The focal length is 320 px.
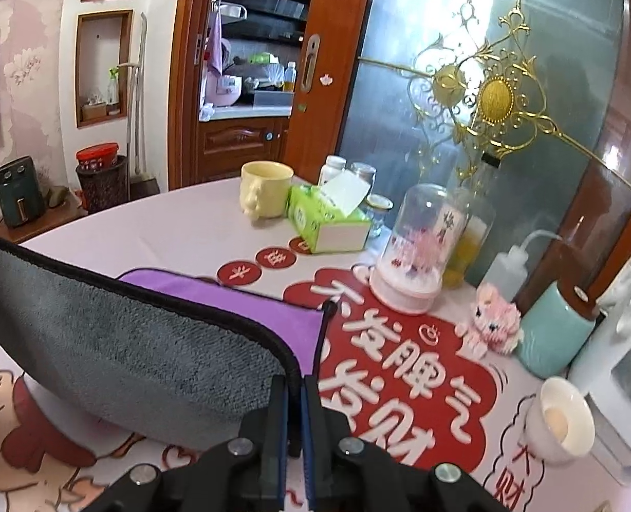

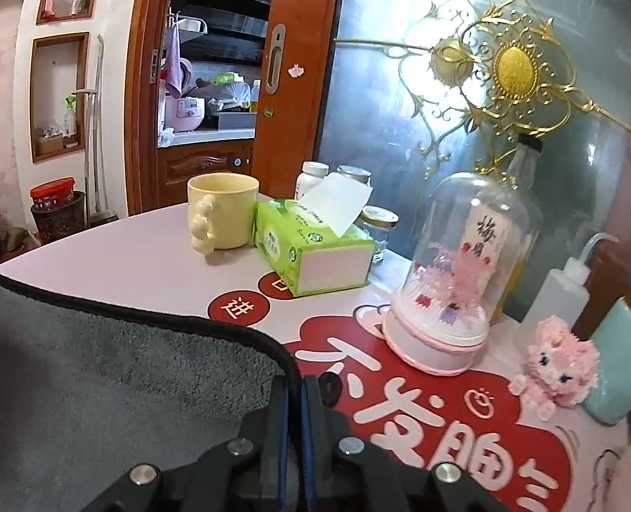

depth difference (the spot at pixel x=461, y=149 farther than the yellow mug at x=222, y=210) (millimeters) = 65
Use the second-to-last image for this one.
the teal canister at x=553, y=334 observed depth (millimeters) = 350
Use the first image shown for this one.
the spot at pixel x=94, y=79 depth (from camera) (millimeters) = 1135
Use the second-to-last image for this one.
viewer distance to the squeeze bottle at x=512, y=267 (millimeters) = 414
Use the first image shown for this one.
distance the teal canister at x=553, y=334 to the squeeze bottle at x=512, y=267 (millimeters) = 121
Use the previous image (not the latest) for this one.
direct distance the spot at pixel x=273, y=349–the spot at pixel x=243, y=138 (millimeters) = 1574
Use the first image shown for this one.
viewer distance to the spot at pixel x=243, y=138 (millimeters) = 1512
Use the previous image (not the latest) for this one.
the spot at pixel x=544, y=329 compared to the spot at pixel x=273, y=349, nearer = spot at pixel x=273, y=349
